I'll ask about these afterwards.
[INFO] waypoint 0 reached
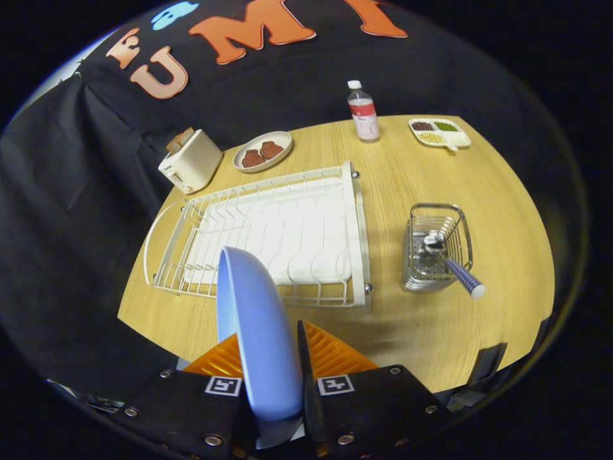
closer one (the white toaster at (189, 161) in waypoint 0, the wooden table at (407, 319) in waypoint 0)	The wooden table
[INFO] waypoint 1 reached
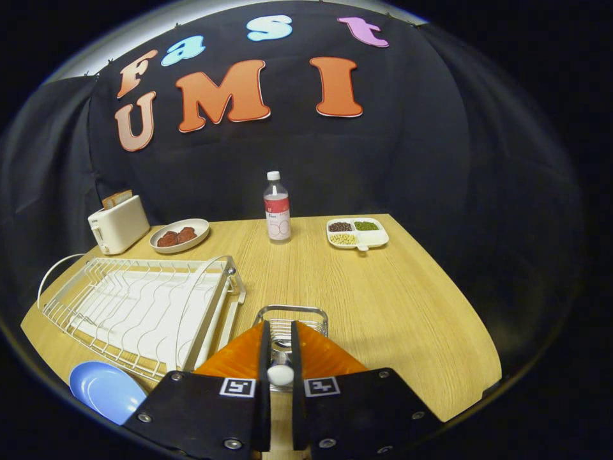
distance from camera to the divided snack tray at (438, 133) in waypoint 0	15.2 in
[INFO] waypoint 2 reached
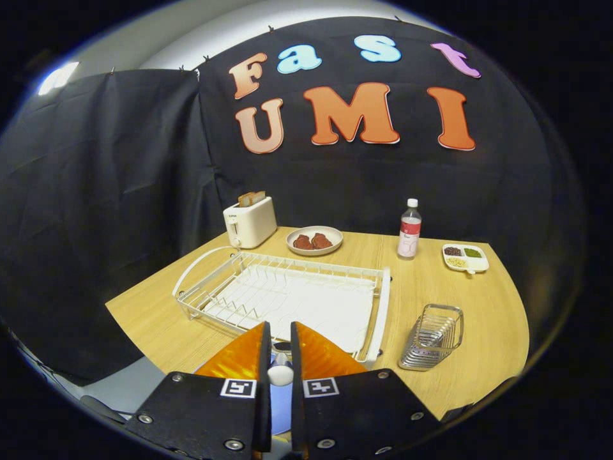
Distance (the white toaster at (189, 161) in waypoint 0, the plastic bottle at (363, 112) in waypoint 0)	19.1 in
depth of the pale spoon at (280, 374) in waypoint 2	3.0 in
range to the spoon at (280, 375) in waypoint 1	3.0 in
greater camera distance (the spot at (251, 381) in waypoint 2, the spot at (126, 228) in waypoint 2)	The spot at (126, 228) in waypoint 2
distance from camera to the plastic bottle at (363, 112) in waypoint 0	15.0 in
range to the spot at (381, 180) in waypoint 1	25.6 in
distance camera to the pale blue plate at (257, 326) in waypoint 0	3.2 in
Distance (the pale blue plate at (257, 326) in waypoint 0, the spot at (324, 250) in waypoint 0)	10.1 in
